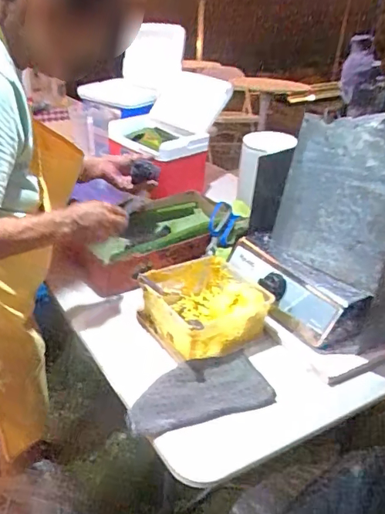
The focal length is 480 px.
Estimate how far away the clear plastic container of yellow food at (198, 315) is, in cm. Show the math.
Edge pixels: (138, 310), (269, 309)
Physical size ≈ 24.7 cm
Size in the image = √((269 − 138)² + (310 − 309)²) = 131 px
Depth = focal length × physical size / size in the image = 480 × 24.7 / 131 = 90.5 cm
